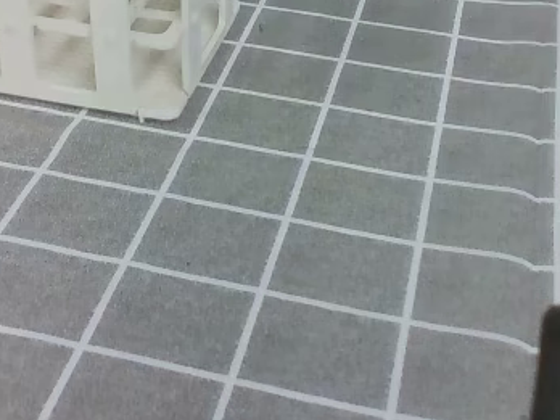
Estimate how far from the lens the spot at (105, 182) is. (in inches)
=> ~14.2 in
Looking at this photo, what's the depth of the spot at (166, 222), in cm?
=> ~34.5 cm
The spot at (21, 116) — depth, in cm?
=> ~39.0 cm
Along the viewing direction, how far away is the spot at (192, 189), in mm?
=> ~361 mm
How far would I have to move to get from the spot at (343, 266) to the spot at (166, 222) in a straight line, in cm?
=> ~6.4 cm
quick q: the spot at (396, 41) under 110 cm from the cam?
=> yep
